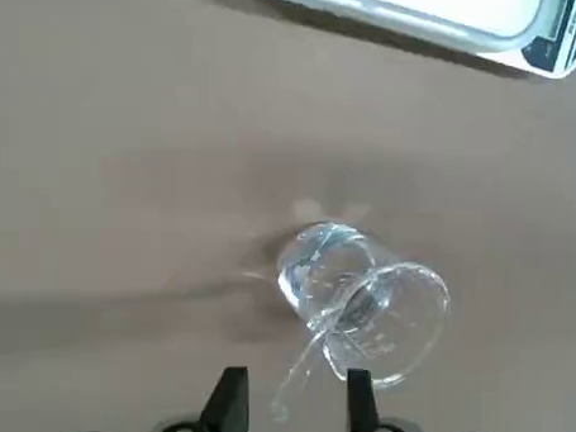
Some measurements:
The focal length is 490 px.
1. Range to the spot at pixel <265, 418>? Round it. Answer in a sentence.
The camera's distance to the spot at pixel <265, 418> comes out to 28 cm.
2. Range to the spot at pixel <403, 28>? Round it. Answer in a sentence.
The camera's distance to the spot at pixel <403, 28> comes out to 21 cm.
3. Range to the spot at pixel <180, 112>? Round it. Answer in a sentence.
The camera's distance to the spot at pixel <180, 112> comes out to 22 cm.
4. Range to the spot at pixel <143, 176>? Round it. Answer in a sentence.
The camera's distance to the spot at pixel <143, 176> comes out to 22 cm.
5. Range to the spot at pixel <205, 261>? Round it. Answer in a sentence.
The camera's distance to the spot at pixel <205, 261> comes out to 24 cm.
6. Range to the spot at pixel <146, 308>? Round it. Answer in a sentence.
The camera's distance to the spot at pixel <146, 308> comes out to 24 cm.
